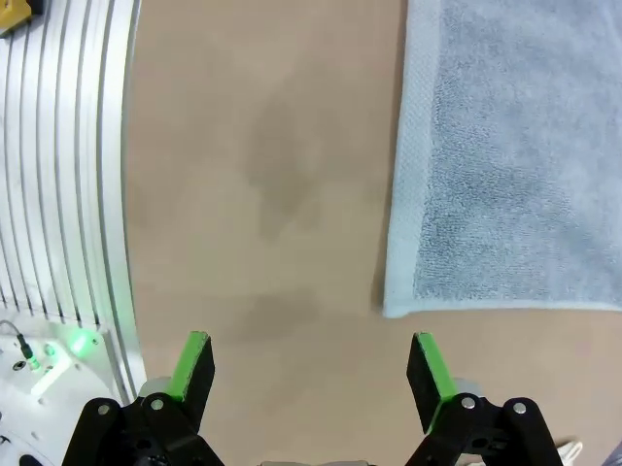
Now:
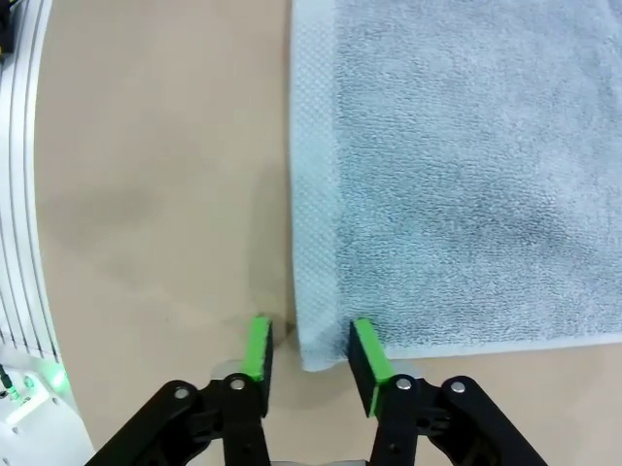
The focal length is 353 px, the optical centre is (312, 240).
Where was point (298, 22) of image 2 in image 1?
[412, 45]
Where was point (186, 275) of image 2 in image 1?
[298, 240]
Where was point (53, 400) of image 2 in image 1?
[76, 366]
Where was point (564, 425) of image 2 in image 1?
[560, 374]
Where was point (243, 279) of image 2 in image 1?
[348, 244]
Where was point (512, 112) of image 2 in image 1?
[549, 134]
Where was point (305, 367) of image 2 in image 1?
[386, 316]
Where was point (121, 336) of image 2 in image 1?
[220, 295]
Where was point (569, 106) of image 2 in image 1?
[586, 132]
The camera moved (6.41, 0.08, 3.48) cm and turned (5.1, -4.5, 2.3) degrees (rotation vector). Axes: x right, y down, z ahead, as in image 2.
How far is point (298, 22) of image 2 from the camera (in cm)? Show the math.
In image 1: (412, 45)
Lens distortion: too large to triangulate
Estimated depth ≈ 12.2 cm
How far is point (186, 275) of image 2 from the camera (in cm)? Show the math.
In image 1: (298, 240)
Lens distortion: too large to triangulate
Estimated depth ≈ 15.0 cm
